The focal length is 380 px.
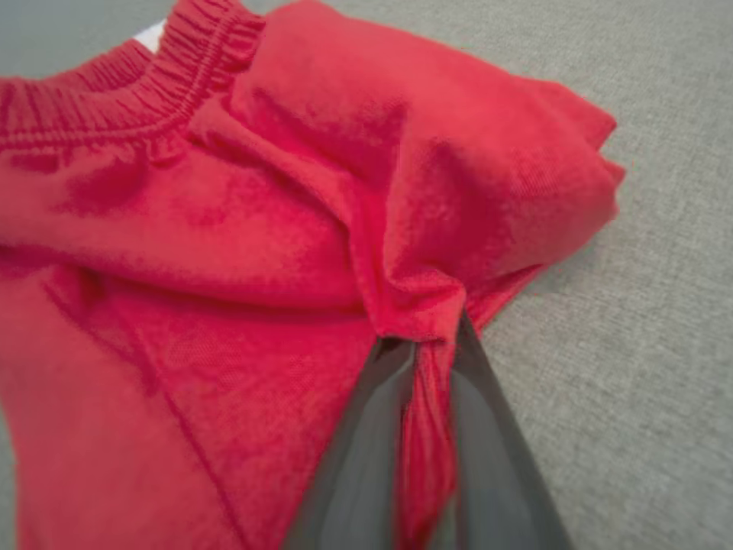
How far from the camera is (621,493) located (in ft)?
0.226

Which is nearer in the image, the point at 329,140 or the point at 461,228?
the point at 461,228

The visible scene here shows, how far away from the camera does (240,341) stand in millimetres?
103

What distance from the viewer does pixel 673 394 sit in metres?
0.074

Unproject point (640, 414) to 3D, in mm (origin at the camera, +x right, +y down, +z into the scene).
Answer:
(60, 31, 74)

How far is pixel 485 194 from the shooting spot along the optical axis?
7.9 centimetres

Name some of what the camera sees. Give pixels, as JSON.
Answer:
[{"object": "garment", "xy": [229, 228]}]

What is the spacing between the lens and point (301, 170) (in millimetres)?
114

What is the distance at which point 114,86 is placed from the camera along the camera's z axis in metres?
0.147

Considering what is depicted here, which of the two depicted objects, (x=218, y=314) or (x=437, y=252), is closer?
(x=437, y=252)

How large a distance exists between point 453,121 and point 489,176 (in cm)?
1.5

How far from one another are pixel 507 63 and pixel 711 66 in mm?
77

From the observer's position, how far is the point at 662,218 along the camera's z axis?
0.095 metres

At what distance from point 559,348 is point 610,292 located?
0.021 meters

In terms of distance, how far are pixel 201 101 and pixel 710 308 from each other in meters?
0.172

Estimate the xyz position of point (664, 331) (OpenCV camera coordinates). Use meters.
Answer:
(0.071, 0.014, 0.081)

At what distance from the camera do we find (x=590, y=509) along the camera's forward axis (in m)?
0.069
